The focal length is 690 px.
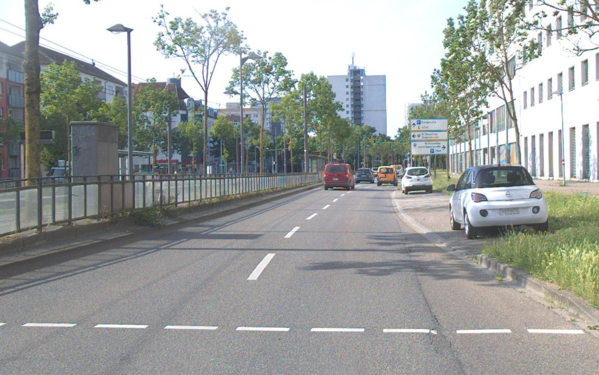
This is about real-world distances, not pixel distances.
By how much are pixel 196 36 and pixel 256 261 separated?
18.6 m

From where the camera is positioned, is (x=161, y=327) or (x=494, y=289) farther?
(x=494, y=289)

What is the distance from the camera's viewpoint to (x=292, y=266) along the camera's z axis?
10919 mm

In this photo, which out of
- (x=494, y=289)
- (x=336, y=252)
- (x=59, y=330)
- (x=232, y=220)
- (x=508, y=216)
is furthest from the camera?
(x=232, y=220)

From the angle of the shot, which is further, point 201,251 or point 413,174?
point 413,174

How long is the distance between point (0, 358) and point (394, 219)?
49.5 feet

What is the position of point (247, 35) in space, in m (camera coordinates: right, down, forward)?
(-2.00, -5.62, 26.86)

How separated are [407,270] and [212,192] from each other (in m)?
15.8

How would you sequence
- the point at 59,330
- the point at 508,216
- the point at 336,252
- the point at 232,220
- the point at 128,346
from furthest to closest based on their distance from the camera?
1. the point at 232,220
2. the point at 508,216
3. the point at 336,252
4. the point at 59,330
5. the point at 128,346

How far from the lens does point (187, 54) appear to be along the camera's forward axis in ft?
87.7

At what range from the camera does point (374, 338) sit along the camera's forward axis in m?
6.51

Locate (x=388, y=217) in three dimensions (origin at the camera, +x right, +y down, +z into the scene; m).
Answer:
(2.71, 0.88, 20.97)

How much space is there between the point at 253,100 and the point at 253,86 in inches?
28.3

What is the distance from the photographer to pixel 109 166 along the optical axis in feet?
54.2

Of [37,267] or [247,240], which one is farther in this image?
[247,240]

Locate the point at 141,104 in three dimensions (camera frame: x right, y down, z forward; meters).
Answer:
(-12.18, -6.09, 54.35)

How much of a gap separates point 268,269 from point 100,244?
4.36 m

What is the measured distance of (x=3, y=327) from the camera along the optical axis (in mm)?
7145

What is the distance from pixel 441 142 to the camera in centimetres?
4997

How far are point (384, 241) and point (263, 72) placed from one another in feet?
81.5

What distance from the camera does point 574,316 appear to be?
6.87m

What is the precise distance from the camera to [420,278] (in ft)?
31.5

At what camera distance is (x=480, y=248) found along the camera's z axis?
12491 mm
